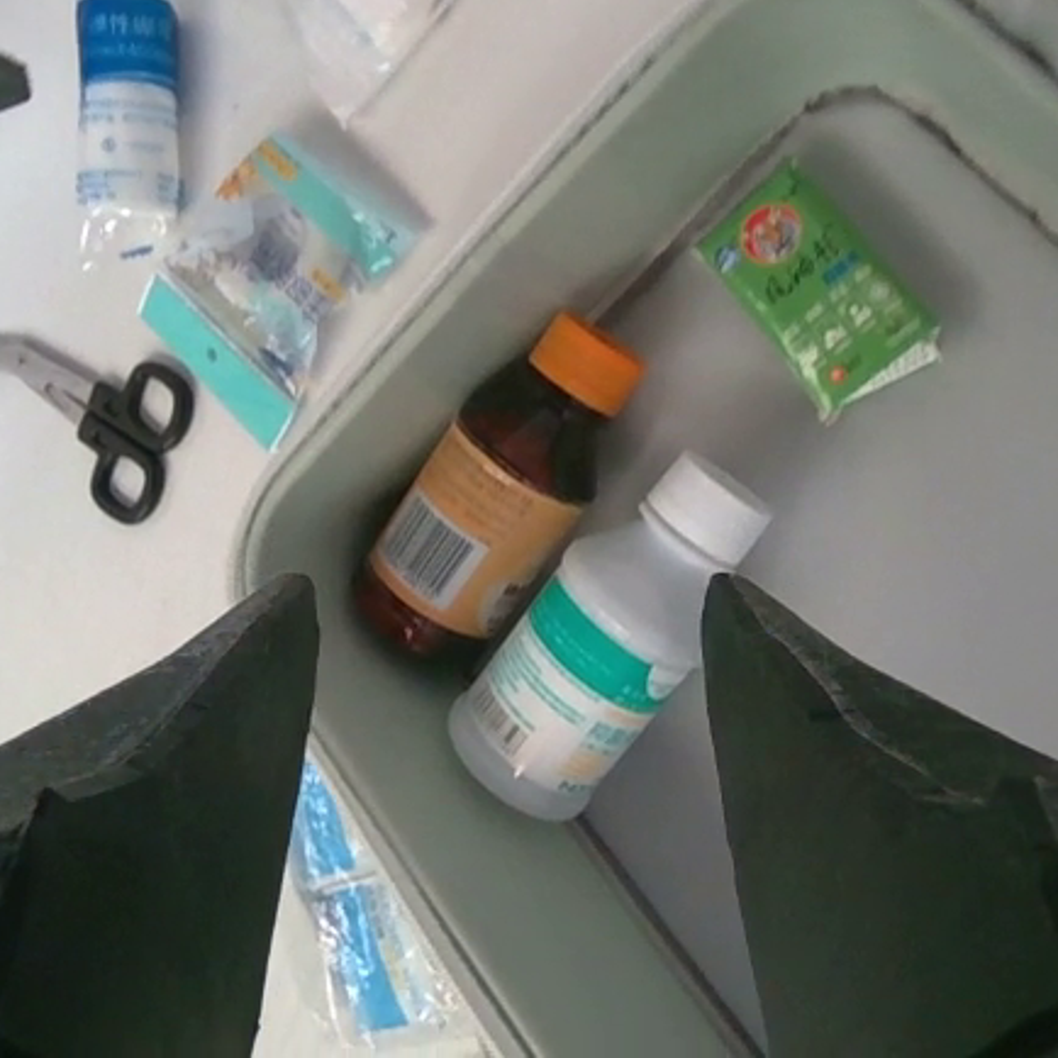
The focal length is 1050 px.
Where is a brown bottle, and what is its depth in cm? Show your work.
Location: (486, 515)
Endpoints: (402, 647), (603, 336)
Size in the image = sqrt((603 - 402)**2 + (647 - 336)**2) = 370 px
Physical size ~ 10.1 cm
Distance from the camera = focal length * physical size / size in the image = 1050 * 10.1 / 370 = 28.7 cm
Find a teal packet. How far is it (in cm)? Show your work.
Location: (293, 240)
Endpoints: (198, 376), (340, 169)
Size in the image = sqrt((340 - 198)**2 + (376 - 169)**2) = 251 px
Physical size ~ 9.1 cm
Distance from the camera = focal length * physical size / size in the image = 1050 * 9.1 / 251 = 38.1 cm
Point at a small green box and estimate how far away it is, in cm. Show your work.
Location: (852, 327)
Endpoints: (749, 195), (888, 380)
Size in the image = sqrt((888 - 749)**2 + (380 - 195)**2) = 231 px
Physical size ~ 5.8 cm
Distance from the camera = focal length * physical size / size in the image = 1050 * 5.8 / 231 = 26.4 cm
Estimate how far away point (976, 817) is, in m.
0.067
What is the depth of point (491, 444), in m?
0.277
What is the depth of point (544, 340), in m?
0.279
